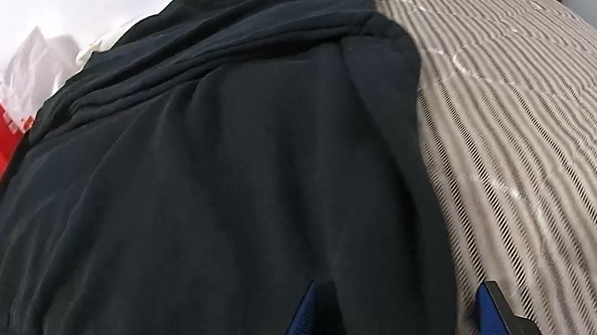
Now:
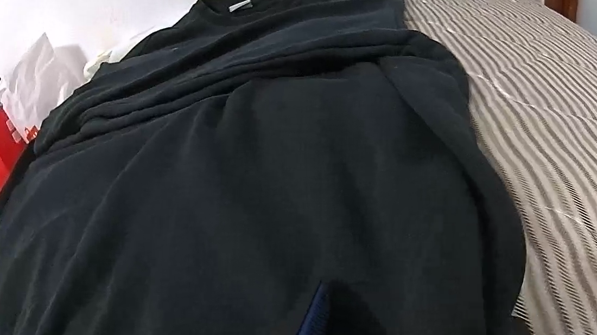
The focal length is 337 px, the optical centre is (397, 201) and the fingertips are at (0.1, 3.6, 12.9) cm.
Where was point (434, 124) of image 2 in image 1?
[374, 107]
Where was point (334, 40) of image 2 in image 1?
[301, 23]
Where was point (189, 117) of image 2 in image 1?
[162, 104]
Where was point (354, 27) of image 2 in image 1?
[322, 10]
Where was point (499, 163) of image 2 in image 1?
[442, 140]
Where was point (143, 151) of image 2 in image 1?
[121, 138]
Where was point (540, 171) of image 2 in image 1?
[483, 146]
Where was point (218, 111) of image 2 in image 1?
[188, 96]
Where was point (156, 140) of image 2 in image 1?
[133, 127]
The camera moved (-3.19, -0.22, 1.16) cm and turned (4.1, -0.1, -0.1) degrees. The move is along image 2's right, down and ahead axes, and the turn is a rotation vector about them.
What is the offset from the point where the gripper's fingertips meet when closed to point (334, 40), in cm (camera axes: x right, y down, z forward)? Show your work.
In image 1: (301, 23)
Lens distortion: too large to triangulate
Depth ≈ 23.5 cm
Right of the camera ≈ -4.9 cm
Down from the camera ≈ -12.5 cm
Offset = (right, down, depth) - fingertips = (-4.9, -12.5, 23.5) - (0.1, 3.6, 12.9) = (-5.0, -16.1, 10.6) cm
Between the fingers? no
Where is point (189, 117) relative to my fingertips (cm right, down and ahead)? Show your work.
In image 1: (162, 104)
Lens distortion: too large to triangulate
Depth ≈ 18.2 cm
Right of the camera ≈ -13.4 cm
Down from the camera ≈ -5.4 cm
Offset = (right, down, depth) - fingertips = (-13.4, -5.4, 18.2) - (0.1, 3.6, 12.9) = (-13.5, -9.0, 5.3) cm
Between the fingers? no
